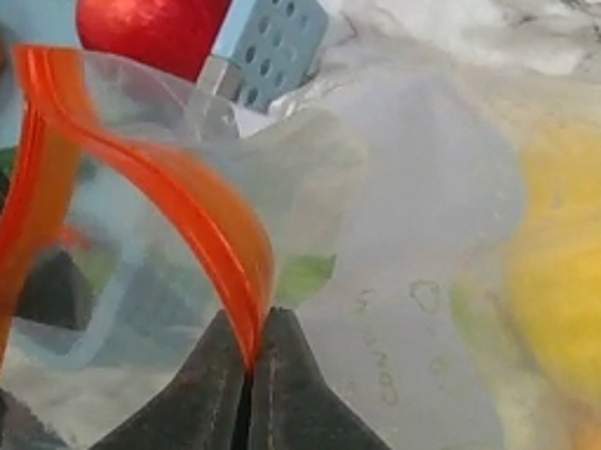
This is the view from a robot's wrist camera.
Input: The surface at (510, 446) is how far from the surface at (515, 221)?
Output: 0.078 meters.
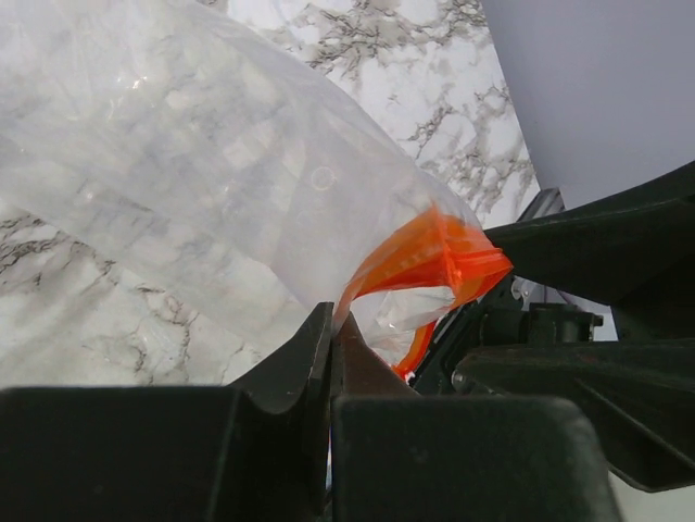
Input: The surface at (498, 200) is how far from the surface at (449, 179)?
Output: 0.120 meters.
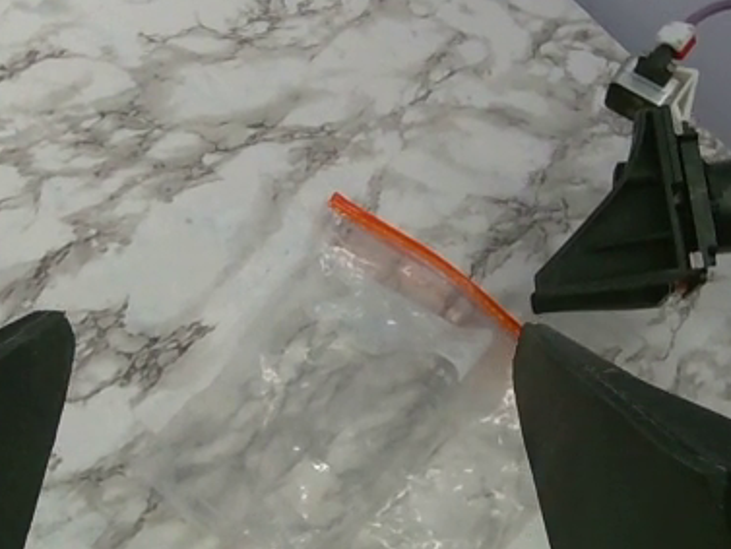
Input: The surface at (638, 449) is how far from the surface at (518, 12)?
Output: 0.748 meters.
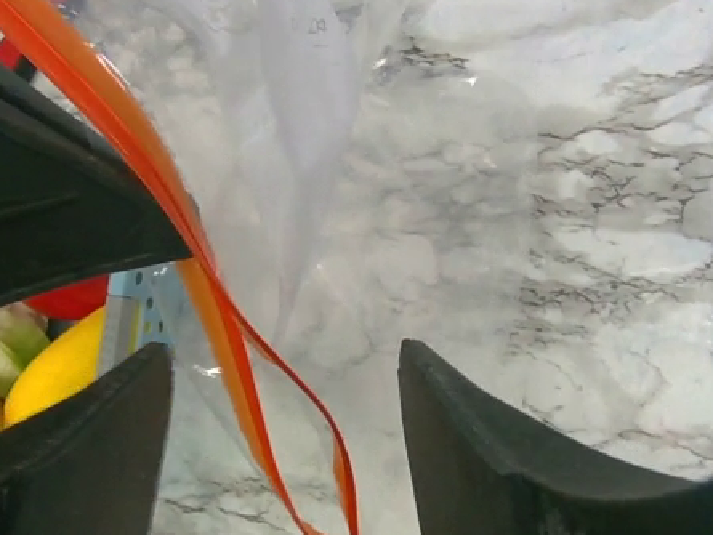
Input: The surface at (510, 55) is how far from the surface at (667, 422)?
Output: 0.218 meters.
